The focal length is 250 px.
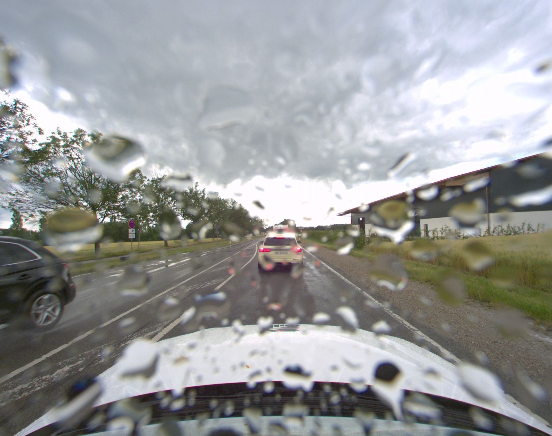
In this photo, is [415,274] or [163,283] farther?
[415,274]

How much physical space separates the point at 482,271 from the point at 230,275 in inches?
361

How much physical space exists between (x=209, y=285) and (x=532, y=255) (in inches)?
384

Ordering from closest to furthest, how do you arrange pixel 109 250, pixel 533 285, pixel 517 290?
pixel 517 290 < pixel 533 285 < pixel 109 250

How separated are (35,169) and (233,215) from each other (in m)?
60.0

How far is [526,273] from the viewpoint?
7.16m

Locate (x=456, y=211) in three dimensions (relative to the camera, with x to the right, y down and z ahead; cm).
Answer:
(2460, -85, 3402)

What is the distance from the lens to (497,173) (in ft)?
92.9

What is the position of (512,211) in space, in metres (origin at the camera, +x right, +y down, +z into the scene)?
(26.53, -0.69, 27.99)

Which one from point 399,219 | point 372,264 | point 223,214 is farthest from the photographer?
point 223,214

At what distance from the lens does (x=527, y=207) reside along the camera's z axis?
1102 inches

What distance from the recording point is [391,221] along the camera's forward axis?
5388cm

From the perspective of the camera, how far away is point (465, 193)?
32337mm

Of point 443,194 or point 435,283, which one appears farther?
point 443,194

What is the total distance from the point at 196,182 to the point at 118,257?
38001 millimetres

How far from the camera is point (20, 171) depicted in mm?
18321

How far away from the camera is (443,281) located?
7.29 meters

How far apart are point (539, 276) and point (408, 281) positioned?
3.35 meters

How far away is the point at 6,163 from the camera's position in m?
14.8

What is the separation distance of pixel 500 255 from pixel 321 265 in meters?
6.17

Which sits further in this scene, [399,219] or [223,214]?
[223,214]

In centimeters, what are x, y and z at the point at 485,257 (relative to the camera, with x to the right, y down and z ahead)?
(746, 141, 879)

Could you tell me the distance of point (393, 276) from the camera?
9305 millimetres
